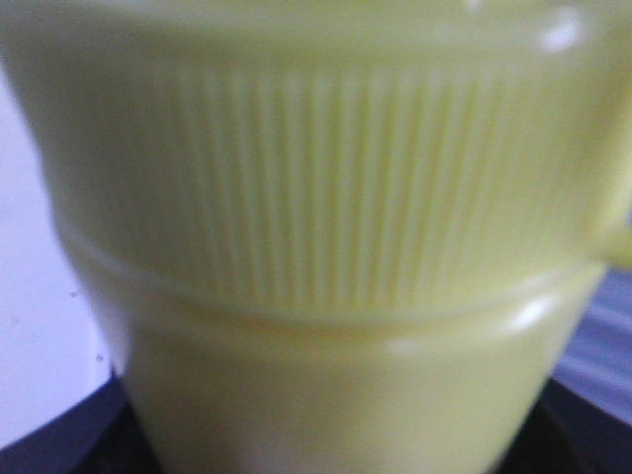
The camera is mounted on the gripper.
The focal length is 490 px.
The spot at pixel column 64, row 355 is at a depth of three hundred thirty-six millimetres.
In camera coordinates, the spot at pixel column 118, row 279 has a depth of sixty-four millimetres.
Between the spot at pixel column 489, row 387 and the spot at pixel column 595, row 130, the lens is nearest to the spot at pixel column 489, row 387.
The Euclidean distance from the spot at pixel column 595, row 130 to the spot at pixel column 64, row 355 measures three hundred fifty-one millimetres.
In camera coordinates, the spot at pixel column 525, row 120 has a depth of sixty-five millimetres.
Going straight from the spot at pixel column 60, row 84 to the spot at pixel column 118, row 279 covers twenty-eight millimetres.
The estimated depth of the spot at pixel column 39, row 49 from the camera is seventy millimetres.
Going straight from the spot at pixel column 525, row 120 to the spot at pixel column 39, row 49 covers sixty-eight millimetres.
